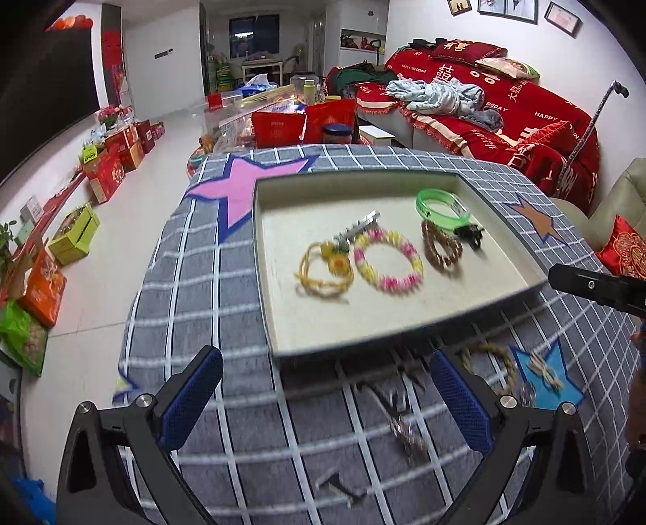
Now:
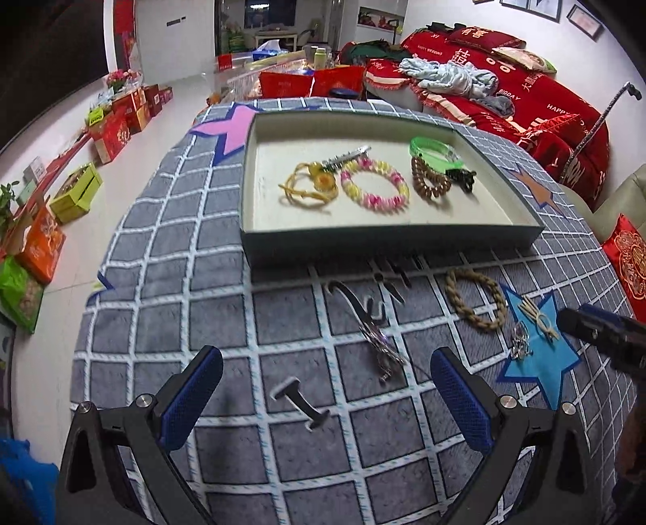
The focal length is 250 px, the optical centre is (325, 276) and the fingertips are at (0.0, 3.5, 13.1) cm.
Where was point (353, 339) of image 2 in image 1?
[382, 429]
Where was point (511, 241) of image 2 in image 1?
[519, 297]
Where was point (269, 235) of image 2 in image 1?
[299, 355]
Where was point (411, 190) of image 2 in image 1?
[423, 261]
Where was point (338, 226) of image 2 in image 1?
[363, 337]
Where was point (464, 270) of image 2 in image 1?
[478, 343]
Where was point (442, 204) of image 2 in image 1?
[454, 272]
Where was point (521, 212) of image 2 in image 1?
[530, 265]
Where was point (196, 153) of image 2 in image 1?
[199, 224]
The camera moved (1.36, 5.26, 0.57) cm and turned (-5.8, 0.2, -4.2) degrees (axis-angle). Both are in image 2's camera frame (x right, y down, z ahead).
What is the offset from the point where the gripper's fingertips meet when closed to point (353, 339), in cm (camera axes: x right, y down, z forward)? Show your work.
In image 1: (382, 429)
Lens distortion: too large to triangulate
Depth by eye ~ 14.2 cm
Right of the camera = (x - centre x) * depth / focal length = (353 - 325) * 14.2 / 250 = 1.6 cm
Down from the camera = (y - centre y) * depth / focal length = (339 - 276) * 14.2 / 250 = 3.6 cm
From the fingertips = (right, down, depth) - fingertips = (1.6, 3.6, 14.2) - (0.0, 3.5, 13.1) = (1.6, 0.1, 1.1) cm
If I closed now, would that point be between the fingertips? maybe
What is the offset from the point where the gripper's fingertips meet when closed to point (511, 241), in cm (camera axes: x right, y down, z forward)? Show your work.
In image 1: (519, 297)
Lens distortion: too large to triangulate
Depth by eye ~ 19.1 cm
Right of the camera ~ 18.0 cm
Down from the camera ~ -3.4 cm
From the fingertips = (right, down, depth) - fingertips = (18.0, -3.4, 19.1) - (0.0, 3.5, 13.1) = (18.0, -6.9, 6.0) cm
If I closed now, would that point be between the fingertips? no
